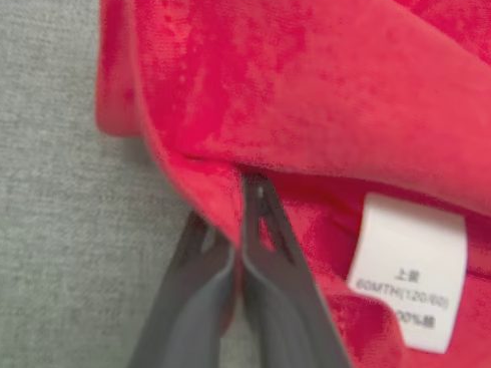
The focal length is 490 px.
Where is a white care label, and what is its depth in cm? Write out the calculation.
Position in the image: (409, 256)
Opposite edges: (353, 262), (462, 285)
Span in the image = √((462 − 353)² + (285 − 262)²) = 111 px
Real span ≈ 2.5 cm
Depth = focal length × real span / span in the image = 490 × 2.5 / 111 = 11.0 cm
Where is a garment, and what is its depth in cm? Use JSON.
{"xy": [409, 27], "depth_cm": 9.2}
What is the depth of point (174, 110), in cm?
9.0
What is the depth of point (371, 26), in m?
0.09
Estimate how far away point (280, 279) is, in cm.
7.4
